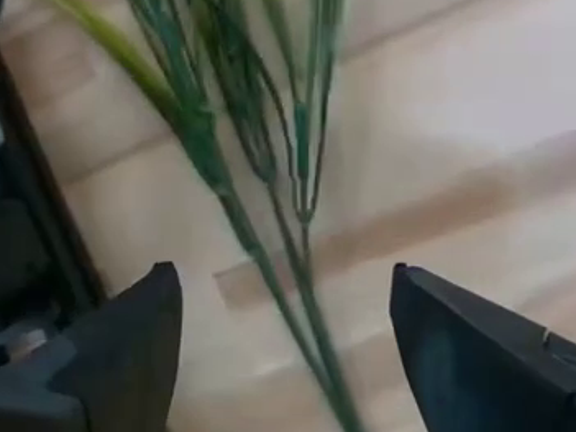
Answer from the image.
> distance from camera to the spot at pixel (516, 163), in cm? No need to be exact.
around 19 centimetres
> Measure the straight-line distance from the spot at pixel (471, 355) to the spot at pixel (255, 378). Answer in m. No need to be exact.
around 0.14 metres
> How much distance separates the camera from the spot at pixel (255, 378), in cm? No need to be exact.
around 21 centimetres
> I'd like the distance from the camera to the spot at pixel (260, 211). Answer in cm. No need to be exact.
around 20 centimetres
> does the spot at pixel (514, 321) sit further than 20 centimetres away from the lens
no
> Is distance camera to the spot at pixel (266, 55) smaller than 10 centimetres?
no
